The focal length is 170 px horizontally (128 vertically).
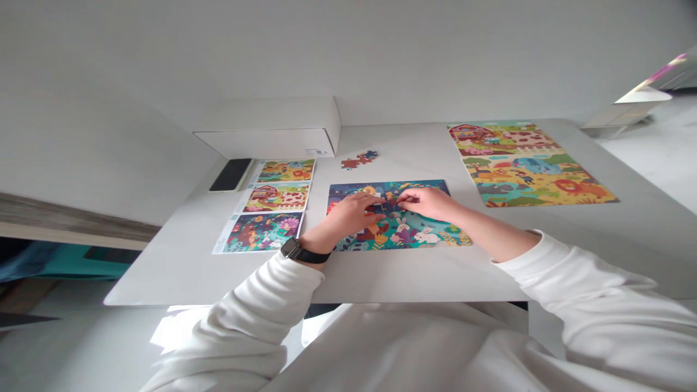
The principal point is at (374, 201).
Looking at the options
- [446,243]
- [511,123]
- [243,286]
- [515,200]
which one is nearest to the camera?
[243,286]

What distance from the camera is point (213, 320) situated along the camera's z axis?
225 mm

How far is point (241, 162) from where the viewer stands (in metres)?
0.541

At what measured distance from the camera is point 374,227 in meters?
0.390

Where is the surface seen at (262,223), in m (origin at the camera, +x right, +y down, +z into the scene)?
(-0.266, 0.070, 0.408)

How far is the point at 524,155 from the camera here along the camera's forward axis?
0.521 meters

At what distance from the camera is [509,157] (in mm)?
518

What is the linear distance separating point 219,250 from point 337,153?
446 millimetres

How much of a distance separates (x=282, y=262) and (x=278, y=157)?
0.448 m

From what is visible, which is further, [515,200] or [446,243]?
[515,200]

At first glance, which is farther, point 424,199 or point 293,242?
point 424,199

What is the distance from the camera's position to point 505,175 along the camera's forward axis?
0.472 m

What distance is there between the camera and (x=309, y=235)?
296 millimetres

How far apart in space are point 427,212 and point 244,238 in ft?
1.345

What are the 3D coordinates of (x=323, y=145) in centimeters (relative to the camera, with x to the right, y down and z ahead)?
(-15.3, -21.9, 50.9)

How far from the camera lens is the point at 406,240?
368 millimetres

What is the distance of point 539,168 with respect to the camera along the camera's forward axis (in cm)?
48.7

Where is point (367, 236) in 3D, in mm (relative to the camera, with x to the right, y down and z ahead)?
(-16, 103, 377)

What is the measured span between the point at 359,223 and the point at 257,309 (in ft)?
0.705

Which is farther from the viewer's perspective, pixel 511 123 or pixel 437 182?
pixel 511 123

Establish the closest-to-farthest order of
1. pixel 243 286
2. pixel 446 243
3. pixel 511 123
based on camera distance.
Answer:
pixel 243 286 → pixel 446 243 → pixel 511 123

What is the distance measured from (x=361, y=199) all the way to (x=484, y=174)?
14.53 inches

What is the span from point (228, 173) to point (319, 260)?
18.68 inches
